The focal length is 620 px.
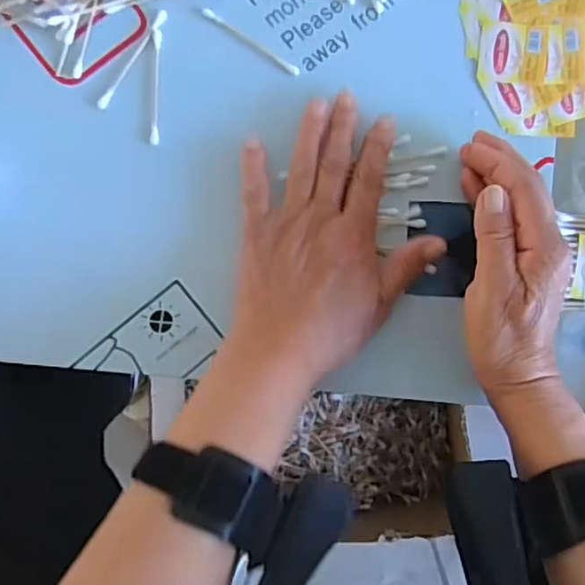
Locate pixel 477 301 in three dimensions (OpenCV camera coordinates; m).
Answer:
(0.098, 0.005, 0.319)

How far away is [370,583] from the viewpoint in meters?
0.836

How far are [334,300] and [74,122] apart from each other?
20.0cm

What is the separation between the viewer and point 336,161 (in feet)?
1.219

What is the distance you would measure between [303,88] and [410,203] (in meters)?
0.101

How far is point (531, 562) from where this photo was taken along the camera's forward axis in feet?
0.964

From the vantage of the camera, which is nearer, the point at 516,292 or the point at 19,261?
the point at 516,292

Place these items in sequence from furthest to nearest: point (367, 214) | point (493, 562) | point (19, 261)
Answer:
point (19, 261)
point (367, 214)
point (493, 562)

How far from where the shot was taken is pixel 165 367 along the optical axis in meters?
0.398

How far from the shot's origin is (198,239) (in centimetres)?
39.7

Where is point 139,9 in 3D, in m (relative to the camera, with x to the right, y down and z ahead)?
(-0.096, -0.181, 0.397)

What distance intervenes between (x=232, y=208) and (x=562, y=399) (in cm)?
22.6

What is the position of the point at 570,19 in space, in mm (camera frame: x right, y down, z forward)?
(180, -177, 373)

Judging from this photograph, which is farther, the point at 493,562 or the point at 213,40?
the point at 213,40

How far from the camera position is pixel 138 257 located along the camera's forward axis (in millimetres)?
397

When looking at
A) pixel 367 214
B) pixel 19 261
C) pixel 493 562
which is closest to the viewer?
pixel 493 562

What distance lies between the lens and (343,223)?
362 millimetres

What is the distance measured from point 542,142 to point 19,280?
341 mm

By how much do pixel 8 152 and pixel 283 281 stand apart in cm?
19.6

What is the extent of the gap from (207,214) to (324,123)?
0.305ft

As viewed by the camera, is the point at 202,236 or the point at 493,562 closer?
the point at 493,562

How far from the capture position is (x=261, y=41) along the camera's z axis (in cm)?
39.3

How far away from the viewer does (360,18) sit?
0.388 m
